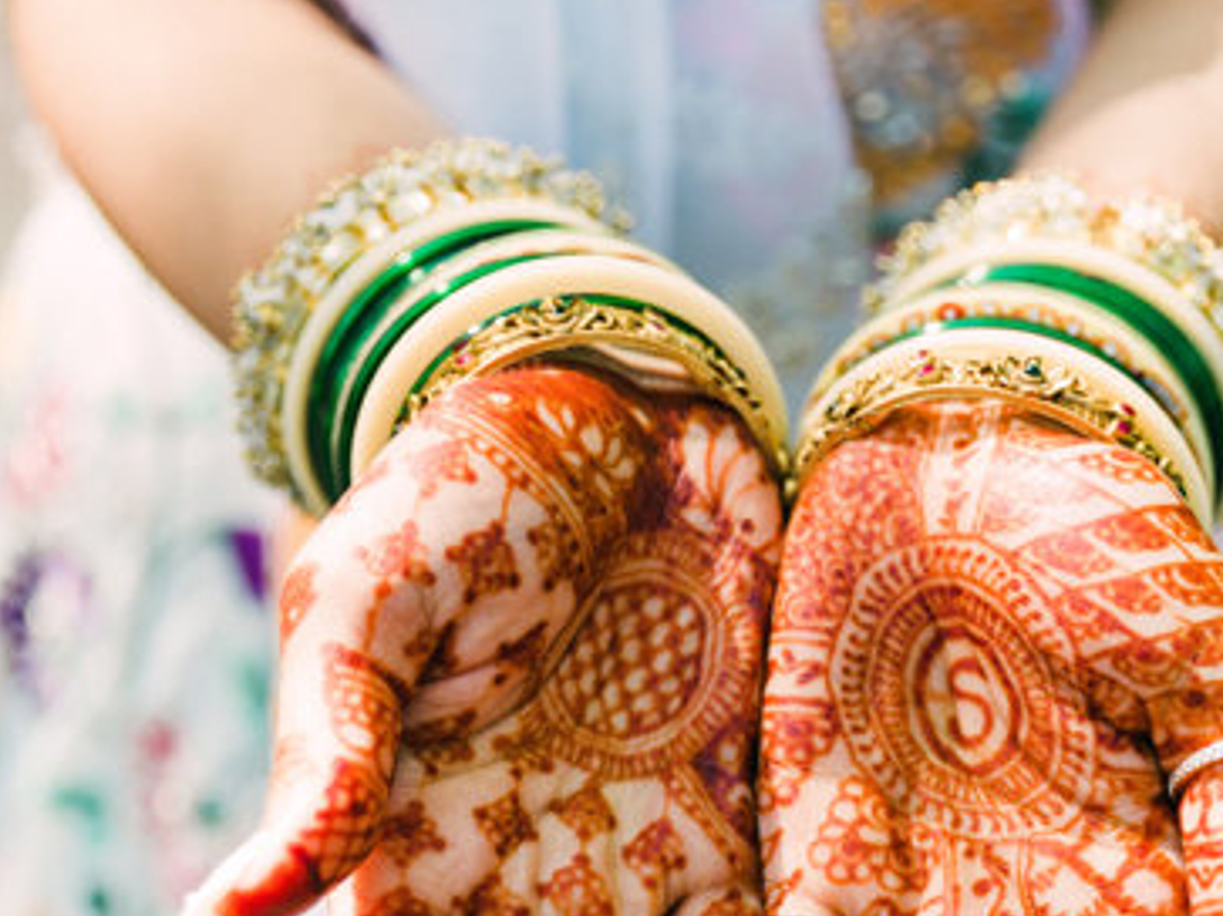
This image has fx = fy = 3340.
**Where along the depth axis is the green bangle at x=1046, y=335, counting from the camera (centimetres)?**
58.0

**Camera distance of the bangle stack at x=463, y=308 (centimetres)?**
57.2

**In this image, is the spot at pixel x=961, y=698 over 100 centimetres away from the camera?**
No.

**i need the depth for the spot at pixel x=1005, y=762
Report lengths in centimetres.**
57.5

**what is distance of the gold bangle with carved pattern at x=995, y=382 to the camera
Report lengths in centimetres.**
57.7

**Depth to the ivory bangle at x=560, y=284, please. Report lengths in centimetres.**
57.4

